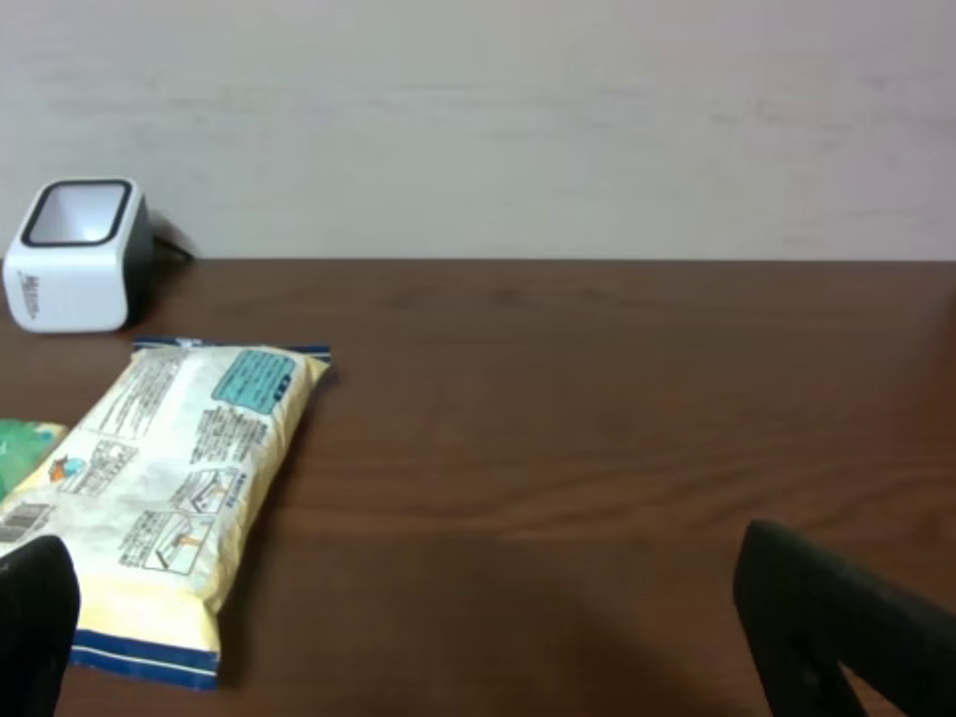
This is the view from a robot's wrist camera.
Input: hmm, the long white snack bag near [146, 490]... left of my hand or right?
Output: left
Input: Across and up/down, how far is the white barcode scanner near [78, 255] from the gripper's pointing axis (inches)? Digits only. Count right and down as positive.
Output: [-9.1, 2.2]
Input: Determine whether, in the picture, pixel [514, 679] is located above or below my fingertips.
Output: below
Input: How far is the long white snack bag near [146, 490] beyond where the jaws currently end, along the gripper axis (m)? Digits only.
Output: 0.167
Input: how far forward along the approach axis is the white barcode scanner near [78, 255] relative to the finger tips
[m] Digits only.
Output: 0.380
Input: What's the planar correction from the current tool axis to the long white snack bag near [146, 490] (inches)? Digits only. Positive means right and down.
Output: [-4.5, 4.1]
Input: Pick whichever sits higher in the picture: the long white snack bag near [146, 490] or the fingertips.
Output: the long white snack bag near [146, 490]
